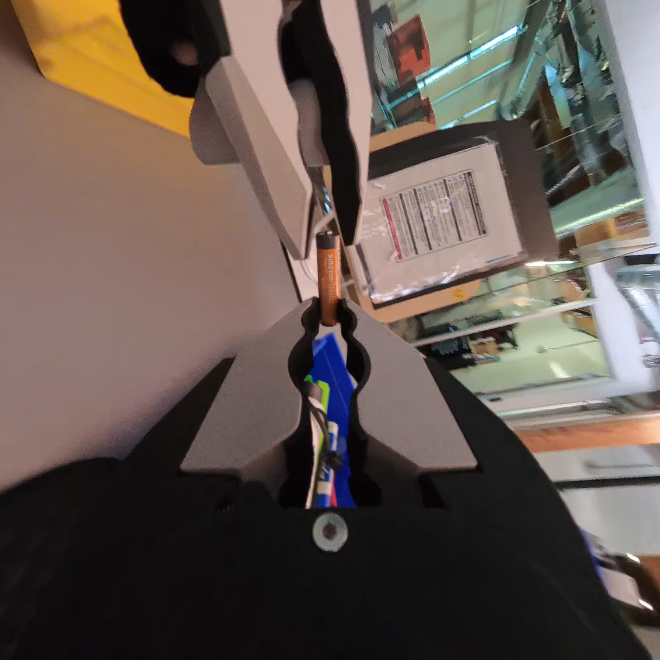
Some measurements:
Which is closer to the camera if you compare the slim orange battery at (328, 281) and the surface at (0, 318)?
It looks like the slim orange battery at (328, 281) is nearer.
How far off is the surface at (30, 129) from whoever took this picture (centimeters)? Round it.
Around 26 centimeters.
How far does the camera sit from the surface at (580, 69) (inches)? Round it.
That's 122 inches.
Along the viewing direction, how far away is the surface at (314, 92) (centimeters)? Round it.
It's about 13 centimeters away.
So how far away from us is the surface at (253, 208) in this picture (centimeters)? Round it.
Roughly 54 centimeters from the viewpoint.
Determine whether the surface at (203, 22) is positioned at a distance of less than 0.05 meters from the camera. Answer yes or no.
No
